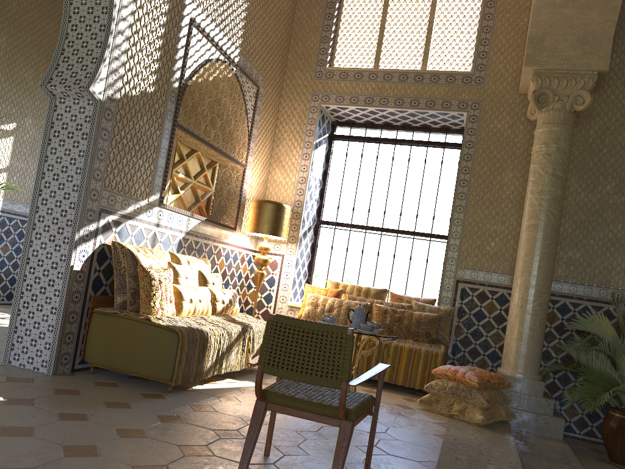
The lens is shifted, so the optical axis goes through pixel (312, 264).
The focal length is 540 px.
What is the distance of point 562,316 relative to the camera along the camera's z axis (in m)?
9.07

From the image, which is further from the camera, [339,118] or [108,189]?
[339,118]

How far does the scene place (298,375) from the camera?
3.63 meters

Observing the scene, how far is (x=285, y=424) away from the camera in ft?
18.1

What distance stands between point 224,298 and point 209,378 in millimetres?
1286

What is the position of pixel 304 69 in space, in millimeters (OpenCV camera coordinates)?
(-153, -3892, 10803)

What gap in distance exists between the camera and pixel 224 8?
834cm

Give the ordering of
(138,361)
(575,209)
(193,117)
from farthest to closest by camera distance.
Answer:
1. (575,209)
2. (193,117)
3. (138,361)

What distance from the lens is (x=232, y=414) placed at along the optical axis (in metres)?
5.54

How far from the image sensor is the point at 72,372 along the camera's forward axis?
6.27m

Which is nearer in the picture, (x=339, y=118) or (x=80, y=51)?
(x=80, y=51)

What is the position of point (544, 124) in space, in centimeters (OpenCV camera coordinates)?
(369, -222, 858)

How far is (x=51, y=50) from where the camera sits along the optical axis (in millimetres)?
11622

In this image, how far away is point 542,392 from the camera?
816 centimetres

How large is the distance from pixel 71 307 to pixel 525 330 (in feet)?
21.2

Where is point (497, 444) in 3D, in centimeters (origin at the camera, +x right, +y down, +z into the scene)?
(209, 203, 611)

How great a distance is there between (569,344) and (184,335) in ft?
19.3

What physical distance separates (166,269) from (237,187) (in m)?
3.31

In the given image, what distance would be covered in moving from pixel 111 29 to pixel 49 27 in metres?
6.82

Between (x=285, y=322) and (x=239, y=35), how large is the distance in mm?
6761

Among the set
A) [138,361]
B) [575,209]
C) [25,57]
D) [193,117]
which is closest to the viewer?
[138,361]

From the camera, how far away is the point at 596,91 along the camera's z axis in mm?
8951

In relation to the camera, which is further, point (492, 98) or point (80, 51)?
point (492, 98)
